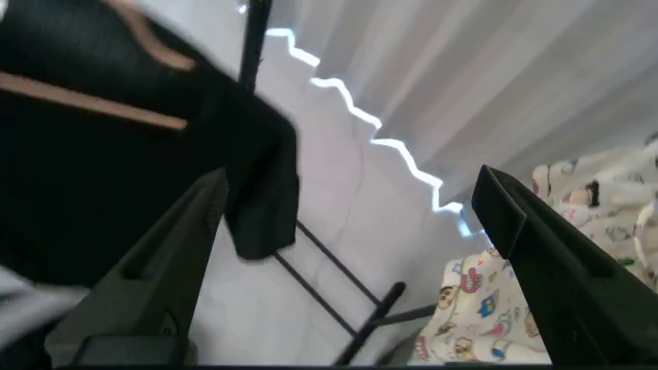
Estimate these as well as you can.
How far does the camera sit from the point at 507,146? 118.2 cm
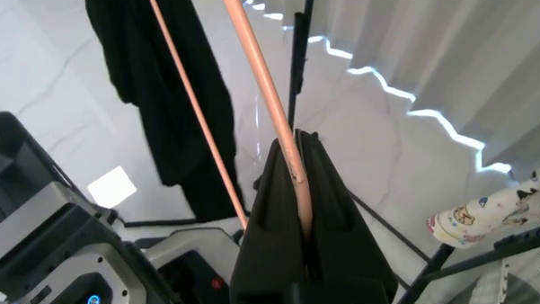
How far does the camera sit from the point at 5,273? 39.7 cm
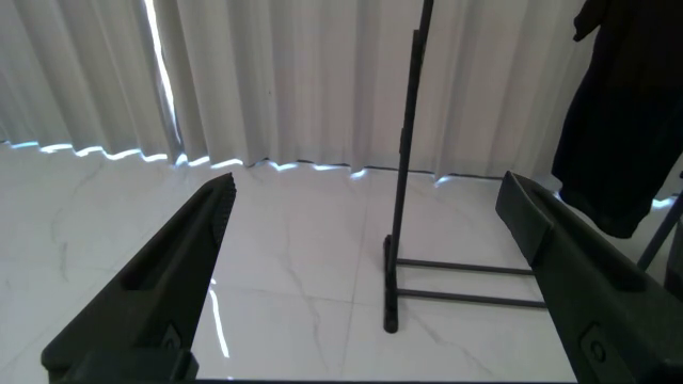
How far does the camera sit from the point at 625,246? 130.4 cm
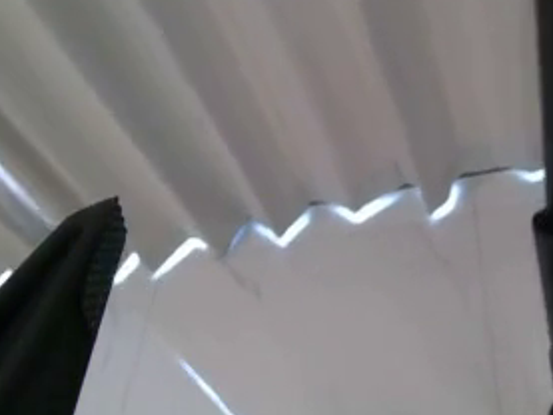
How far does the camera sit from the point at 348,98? 131.3 cm
